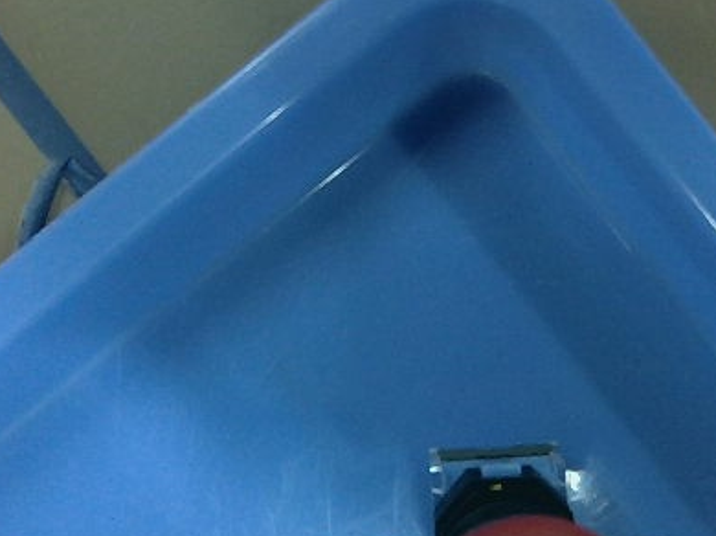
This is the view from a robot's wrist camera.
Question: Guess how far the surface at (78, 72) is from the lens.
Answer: 248 millimeters.

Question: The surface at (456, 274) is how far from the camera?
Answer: 221 millimeters.

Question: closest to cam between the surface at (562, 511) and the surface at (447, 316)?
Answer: The surface at (562, 511).

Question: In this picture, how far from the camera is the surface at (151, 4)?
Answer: 248 millimeters.

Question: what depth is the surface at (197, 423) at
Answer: 224 millimeters.

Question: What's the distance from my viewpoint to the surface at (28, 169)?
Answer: 245 millimeters.

